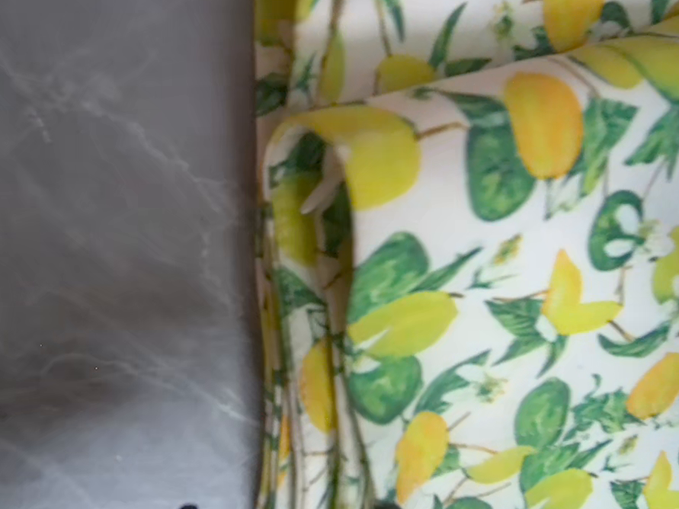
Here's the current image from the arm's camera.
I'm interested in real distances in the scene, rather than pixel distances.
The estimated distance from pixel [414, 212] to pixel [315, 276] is 2.9 cm.
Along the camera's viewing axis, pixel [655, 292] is 14.1 cm out.
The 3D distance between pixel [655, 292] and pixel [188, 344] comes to 11.9 cm.
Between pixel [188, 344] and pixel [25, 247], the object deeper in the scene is pixel [188, 344].
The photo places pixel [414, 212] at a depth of 9.4 cm.
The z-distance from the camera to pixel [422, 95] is 10.2 cm.
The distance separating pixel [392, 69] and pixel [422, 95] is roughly 2.0 cm.
